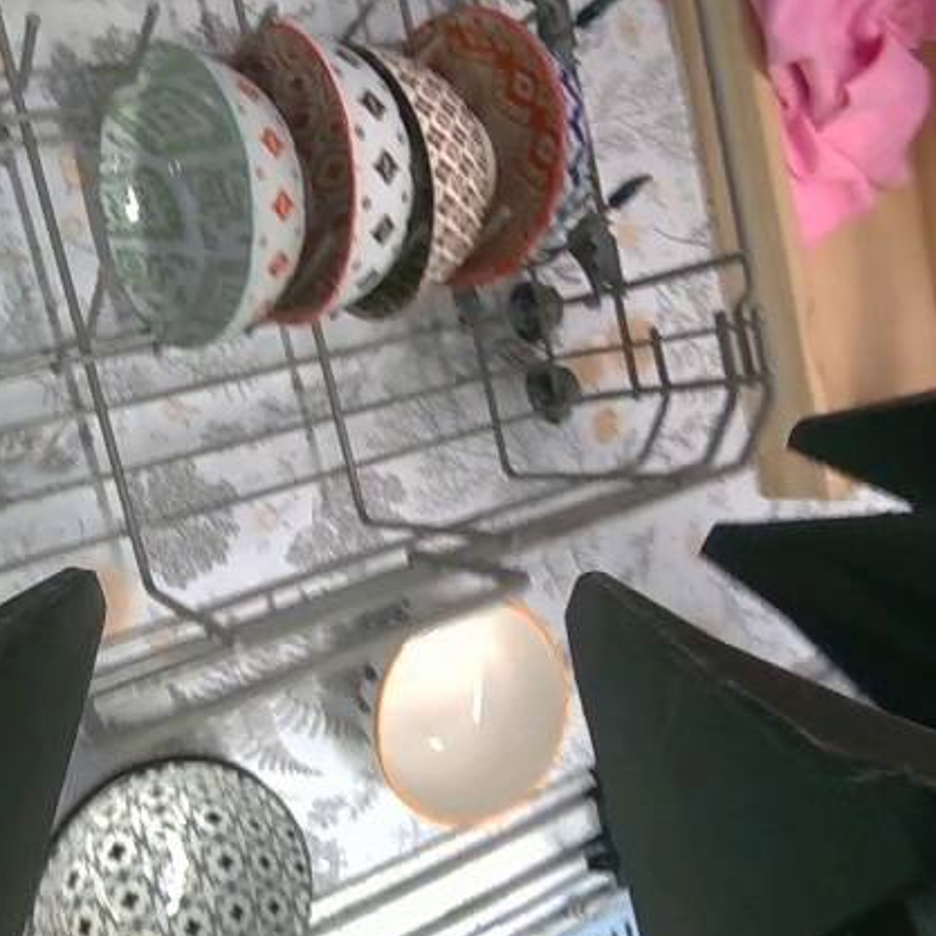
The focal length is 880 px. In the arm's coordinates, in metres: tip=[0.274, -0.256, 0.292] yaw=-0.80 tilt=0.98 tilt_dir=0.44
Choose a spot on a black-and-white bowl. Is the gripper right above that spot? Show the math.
Black-and-white bowl: pixel (176, 889)
Where the gripper would land: (79, 529)
Error right in the image ≈ 0.028 m
Error up in the image ≈ -0.141 m
Image right, in the arm's axes = (cos(yaw), sin(yaw)) = (cos(-0.80), sin(-0.80)) = (0.697, -0.717)
Image up, in the arm's axes = (-sin(yaw), cos(yaw)) = (0.717, 0.697)
Move = error right × image right + error up × image up = 0.028 × (0.697, -0.717) + (-0.141) × (0.717, 0.697) = (-0.082, -0.118) m
New position = tip + move = (0.274, -0.256) + (-0.082, -0.118) = (0.192, -0.374) m
Distance to move = √((-0.082)² + (-0.118)²) = 0.144 m
Lined up (within 0.02 m)? 0.144 ≥ 0.02, so no
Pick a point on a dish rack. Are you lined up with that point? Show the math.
Dish rack: pixel (510, 358)
Where the gripper would land: (79, 529)
Error right in the image ≈ 0.239 m
Error up in the image ≈ 0.097 m
Image right, in the arm's axes = (cos(yaw), sin(yaw)) = (cos(-0.80), sin(-0.80)) = (0.697, -0.717)
Image up, in the arm's axes = (-sin(yaw), cos(yaw)) = (0.717, 0.697)
Move = error right × image right + error up × image up = 0.239 × (0.697, -0.717) + 0.097 × (0.717, 0.697) = (0.236, -0.104) m
New position = tip + move = (0.274, -0.256) + (0.236, -0.104) = (0.510, -0.360) m
Distance to move = √(0.236² + (-0.104)²) = 0.258 m
Lined up (within 0.02 m)? 0.258 ≥ 0.02, so no
